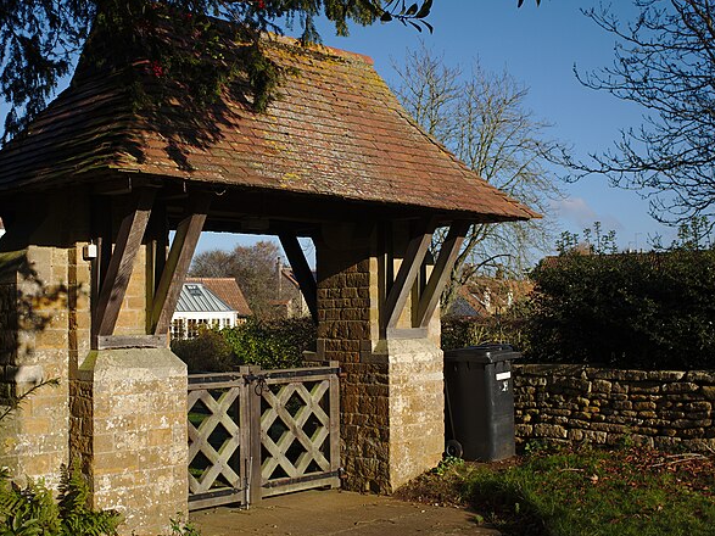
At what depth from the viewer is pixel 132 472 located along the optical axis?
7.05 meters

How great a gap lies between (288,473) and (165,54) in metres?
4.53

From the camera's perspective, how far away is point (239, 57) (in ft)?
25.3

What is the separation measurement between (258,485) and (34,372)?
2.72 m

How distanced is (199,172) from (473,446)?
17.0 ft

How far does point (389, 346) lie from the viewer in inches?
367

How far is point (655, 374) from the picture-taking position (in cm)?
990

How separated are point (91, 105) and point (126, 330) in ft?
6.89

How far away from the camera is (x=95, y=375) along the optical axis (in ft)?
22.6

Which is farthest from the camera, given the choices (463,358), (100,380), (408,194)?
(463,358)

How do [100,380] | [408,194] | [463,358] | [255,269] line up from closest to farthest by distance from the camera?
[100,380] → [408,194] → [463,358] → [255,269]

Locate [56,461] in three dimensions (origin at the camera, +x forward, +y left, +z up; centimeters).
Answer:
(705, 257, -165)

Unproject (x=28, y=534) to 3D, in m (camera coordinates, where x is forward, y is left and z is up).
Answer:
(6.00, 2.40, -1.94)

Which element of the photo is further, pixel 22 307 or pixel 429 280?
pixel 429 280

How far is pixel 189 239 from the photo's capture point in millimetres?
7063

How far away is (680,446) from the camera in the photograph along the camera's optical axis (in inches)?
379

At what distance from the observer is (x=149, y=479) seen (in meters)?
7.16

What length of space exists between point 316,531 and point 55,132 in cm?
438

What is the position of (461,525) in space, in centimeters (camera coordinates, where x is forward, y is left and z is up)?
(792, -97, -241)

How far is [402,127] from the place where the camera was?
10.1 meters

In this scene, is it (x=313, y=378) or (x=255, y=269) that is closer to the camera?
(x=313, y=378)

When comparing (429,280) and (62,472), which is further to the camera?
(429,280)

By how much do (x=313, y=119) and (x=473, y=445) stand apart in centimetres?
431
